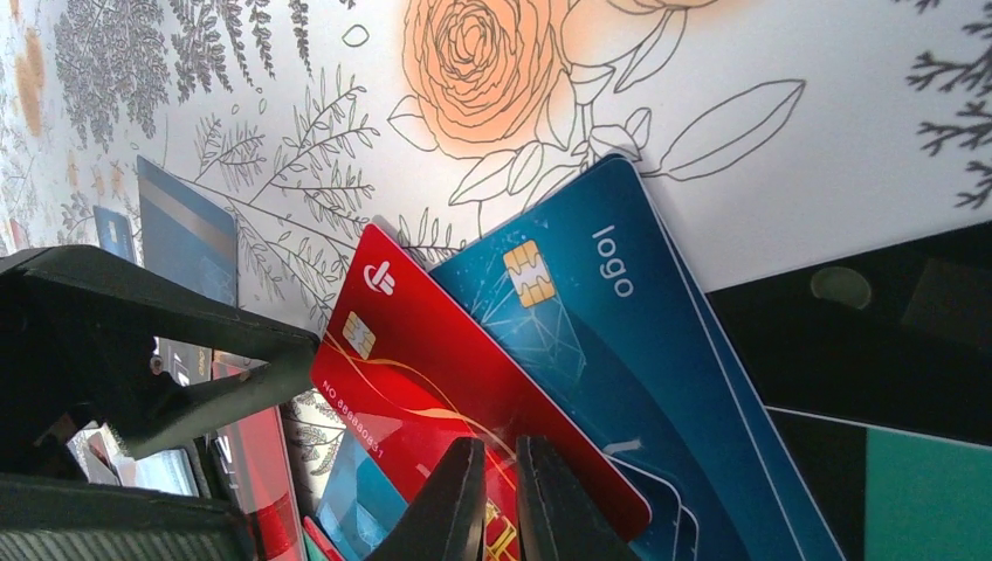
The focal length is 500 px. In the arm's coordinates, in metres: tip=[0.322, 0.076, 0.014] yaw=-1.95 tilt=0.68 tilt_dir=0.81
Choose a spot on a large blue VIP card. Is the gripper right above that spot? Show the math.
Large blue VIP card: at (570, 283)
Spot straight below the gripper: (521, 454)
Error right in the picture ≈ 0.010 m
Error up in the picture ≈ 0.035 m
Picture right, in the arm's axes = (cos(yaw), sin(yaw)) = (cos(-1.95), sin(-1.95)) = (-0.370, -0.929)
Picture up, in the arm's axes = (-sin(yaw), cos(yaw)) = (0.929, -0.370)
Move = error right × picture right + error up × picture up = 0.010 × (-0.370, -0.929) + 0.035 × (0.929, -0.370) = (0.029, -0.022) m
New position = tip + move = (0.322, 0.076) + (0.029, -0.022) = (0.351, 0.054) m
Distance to move = √(0.029² + (-0.022)²) = 0.036 m
Lined up (within 0.02 m)? 0.036 ≥ 0.02, so no
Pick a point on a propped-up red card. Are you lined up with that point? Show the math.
Propped-up red card: at (421, 382)
Spot straight below the gripper: (521, 454)
Error right in the picture ≈ -0.028 m
Error up in the picture ≈ 0.008 m
Picture right, in the arm's axes = (cos(yaw), sin(yaw)) = (cos(-1.95), sin(-1.95)) = (-0.370, -0.929)
Picture up, in the arm's axes = (-sin(yaw), cos(yaw)) = (0.929, -0.370)
Move = error right × picture right + error up × picture up = -0.028 × (-0.370, -0.929) + 0.008 × (0.929, -0.370) = (0.018, 0.023) m
New position = tip + move = (0.322, 0.076) + (0.018, 0.023) = (0.340, 0.099) m
Distance to move = √(0.018² + 0.023²) = 0.029 m
Lined up (within 0.02 m)? 0.029 ≥ 0.02, so no
